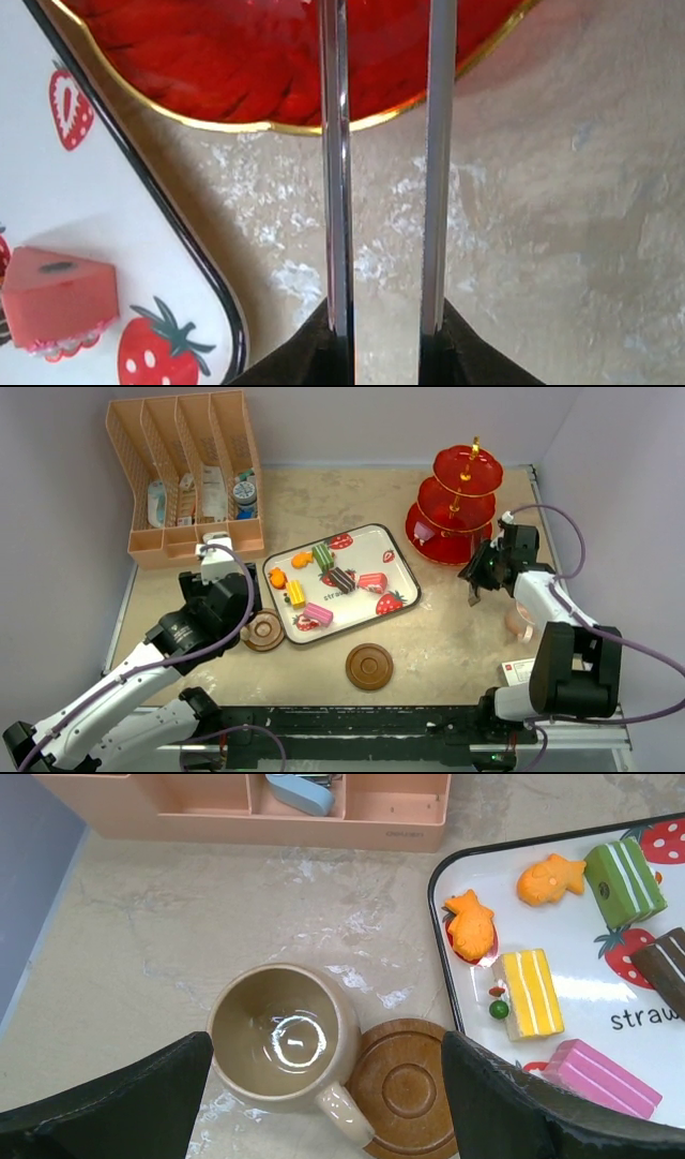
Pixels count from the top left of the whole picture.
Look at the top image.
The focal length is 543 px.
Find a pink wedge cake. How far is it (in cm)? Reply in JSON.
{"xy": [58, 301], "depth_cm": 25.4}
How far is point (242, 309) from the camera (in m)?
0.254
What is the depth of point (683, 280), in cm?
17.7
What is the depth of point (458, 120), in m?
0.191
